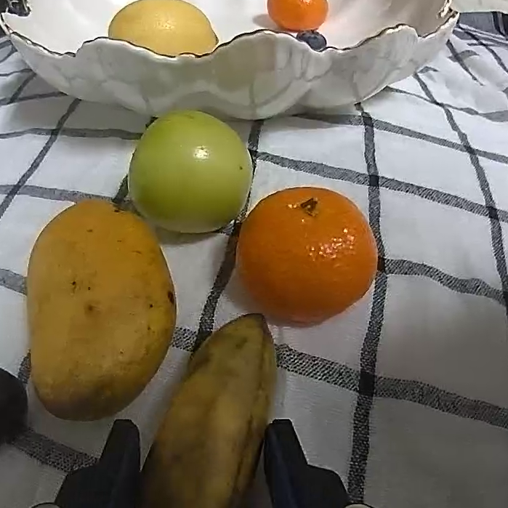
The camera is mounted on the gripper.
- Looking at a see-through print of this image from the printed side, is the green apple to the left or right of the orange at column 307, row 254?
= left
- If a hand at the photo's centre retreats from the mango, does it go right or left?
= right
- Suppose a light puff of air blows the orange at column 307, row 254 slightly toward the camera's left. Do the orange at column 307, row 254 and the mango end up closer together or further apart?
= closer together
- Consider two claims. First: the mango is farther from the lens than the small mandarin at column 298, row 7. Second: the small mandarin at column 298, row 7 is farther from the lens than the mango. Which one is wrong, the first claim or the second claim?
= the first claim
- Stretching a string straight from the camera to each, which of the mango or the lemon needs less string?
= the mango
- Which side edge of the image, right or left, would the lemon reach if pushed sideways along the longest route out?
= right
